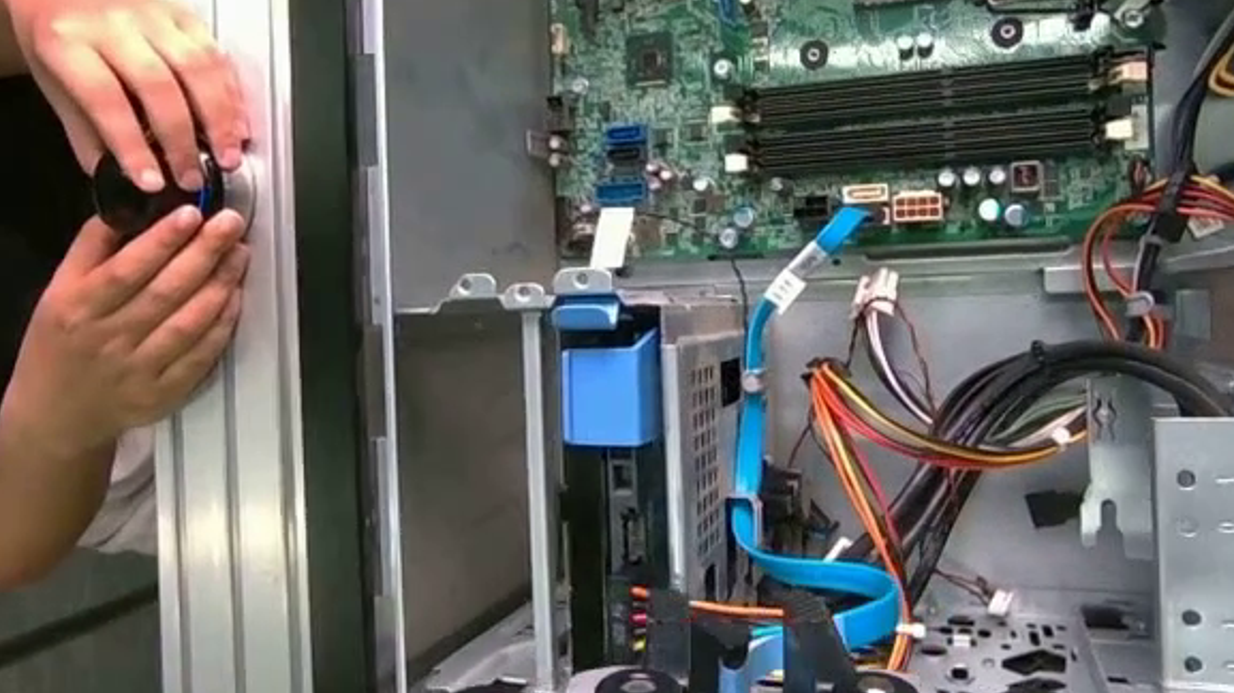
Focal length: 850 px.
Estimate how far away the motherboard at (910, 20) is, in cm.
34.8
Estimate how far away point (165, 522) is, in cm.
48.4
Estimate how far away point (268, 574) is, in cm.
46.2
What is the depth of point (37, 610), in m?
1.271
